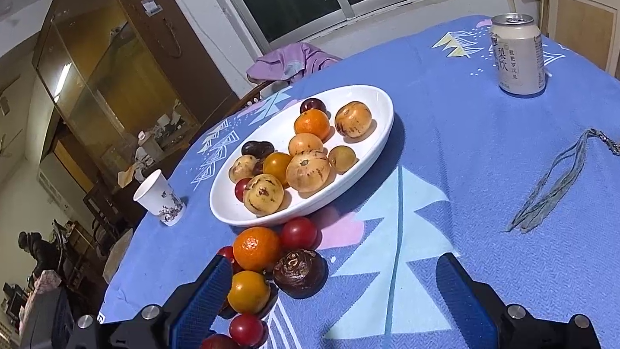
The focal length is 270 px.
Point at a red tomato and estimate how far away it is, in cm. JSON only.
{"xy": [298, 234], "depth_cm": 22.3}
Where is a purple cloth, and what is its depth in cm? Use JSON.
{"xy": [296, 60], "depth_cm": 106.7}
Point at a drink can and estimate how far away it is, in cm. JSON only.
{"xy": [517, 39], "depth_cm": 20.1}
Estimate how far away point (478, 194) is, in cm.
19.3
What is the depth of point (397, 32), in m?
1.193
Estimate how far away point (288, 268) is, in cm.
19.9
